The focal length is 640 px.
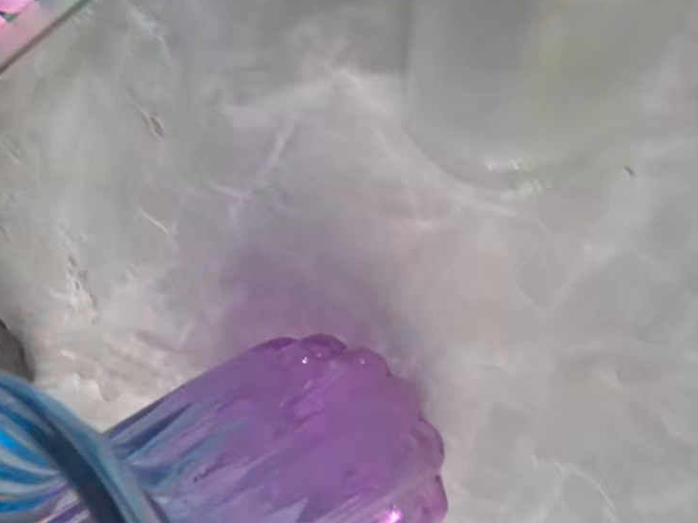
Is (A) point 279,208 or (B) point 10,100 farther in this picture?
(B) point 10,100

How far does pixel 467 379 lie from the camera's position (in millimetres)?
301

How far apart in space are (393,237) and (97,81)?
0.177 m

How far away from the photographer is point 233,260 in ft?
1.038

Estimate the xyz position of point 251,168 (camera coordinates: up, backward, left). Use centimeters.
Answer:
(4.3, -32.1, 4.9)

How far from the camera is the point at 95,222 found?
325 mm

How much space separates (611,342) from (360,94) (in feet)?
0.480

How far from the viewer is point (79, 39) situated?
339 millimetres

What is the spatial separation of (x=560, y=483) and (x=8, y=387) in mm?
252

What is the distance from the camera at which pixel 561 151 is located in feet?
1.014

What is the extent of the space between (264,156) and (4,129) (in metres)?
0.157

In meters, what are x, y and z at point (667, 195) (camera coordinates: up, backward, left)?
(0.024, -0.303, -0.122)

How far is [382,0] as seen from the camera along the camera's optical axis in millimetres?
324

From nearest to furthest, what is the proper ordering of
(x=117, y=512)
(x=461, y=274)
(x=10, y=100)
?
(x=117, y=512)
(x=461, y=274)
(x=10, y=100)

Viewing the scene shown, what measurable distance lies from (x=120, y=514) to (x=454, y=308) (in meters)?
0.239

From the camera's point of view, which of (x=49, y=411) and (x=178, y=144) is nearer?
(x=49, y=411)

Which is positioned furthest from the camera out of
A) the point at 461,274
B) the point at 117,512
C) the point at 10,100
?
the point at 10,100

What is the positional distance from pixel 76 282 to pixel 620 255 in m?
0.251

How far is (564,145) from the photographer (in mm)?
309

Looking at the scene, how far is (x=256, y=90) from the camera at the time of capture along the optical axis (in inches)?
12.81

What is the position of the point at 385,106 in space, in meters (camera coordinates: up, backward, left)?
(0.068, -0.318, -0.014)

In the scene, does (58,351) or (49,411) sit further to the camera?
(58,351)

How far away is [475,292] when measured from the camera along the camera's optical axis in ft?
1.000
